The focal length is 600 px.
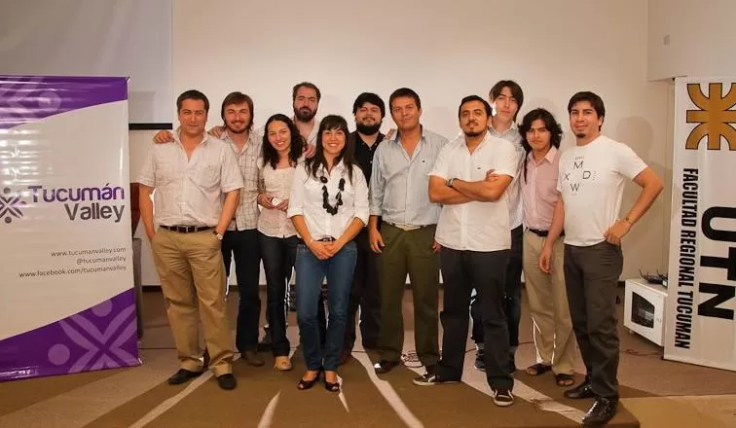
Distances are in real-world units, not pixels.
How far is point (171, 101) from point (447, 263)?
3.96 meters

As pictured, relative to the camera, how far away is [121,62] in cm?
602

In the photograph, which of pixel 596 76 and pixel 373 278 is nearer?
pixel 373 278

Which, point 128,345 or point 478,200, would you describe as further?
point 128,345

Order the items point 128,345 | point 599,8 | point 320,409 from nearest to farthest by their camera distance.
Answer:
1. point 320,409
2. point 128,345
3. point 599,8

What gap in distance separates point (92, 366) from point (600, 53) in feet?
18.7

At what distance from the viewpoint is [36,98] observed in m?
3.64

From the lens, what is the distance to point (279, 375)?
12.2ft

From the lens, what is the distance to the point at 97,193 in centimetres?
377

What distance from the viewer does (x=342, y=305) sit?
11.3 feet

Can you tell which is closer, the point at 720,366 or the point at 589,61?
the point at 720,366

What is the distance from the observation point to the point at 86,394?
3.45 meters

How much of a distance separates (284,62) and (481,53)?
6.85ft

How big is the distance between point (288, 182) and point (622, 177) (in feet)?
6.21

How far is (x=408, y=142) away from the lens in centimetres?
369

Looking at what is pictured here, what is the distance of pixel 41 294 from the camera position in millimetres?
3713

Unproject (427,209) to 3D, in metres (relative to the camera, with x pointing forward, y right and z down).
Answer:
(3.63, 0.36, -0.03)

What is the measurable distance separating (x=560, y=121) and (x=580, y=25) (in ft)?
3.38

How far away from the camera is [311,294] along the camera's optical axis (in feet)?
11.2

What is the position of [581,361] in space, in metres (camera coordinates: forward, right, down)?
(4.02, 1.43, 0.99)

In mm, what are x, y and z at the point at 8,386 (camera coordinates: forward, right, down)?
(3586, -2154, 1035)

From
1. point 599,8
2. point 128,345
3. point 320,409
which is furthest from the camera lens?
point 599,8

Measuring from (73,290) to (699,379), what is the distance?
396cm
